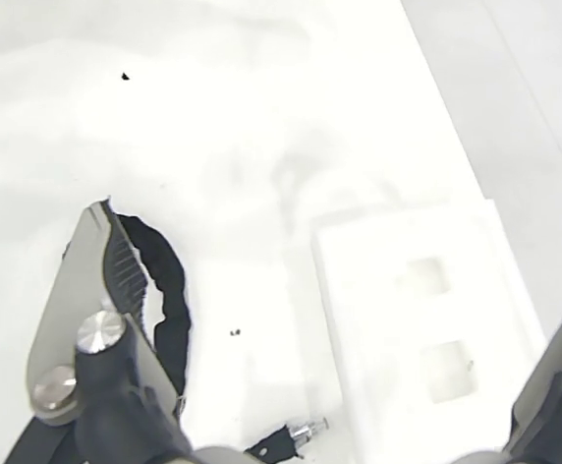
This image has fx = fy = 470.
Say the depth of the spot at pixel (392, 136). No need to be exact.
22 inches.

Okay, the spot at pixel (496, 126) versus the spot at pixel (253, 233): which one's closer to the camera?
The spot at pixel (253, 233).

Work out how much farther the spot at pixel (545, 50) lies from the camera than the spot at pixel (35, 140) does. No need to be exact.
35 inches.

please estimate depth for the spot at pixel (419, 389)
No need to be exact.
17 inches.

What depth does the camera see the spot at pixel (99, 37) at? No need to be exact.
23 inches.

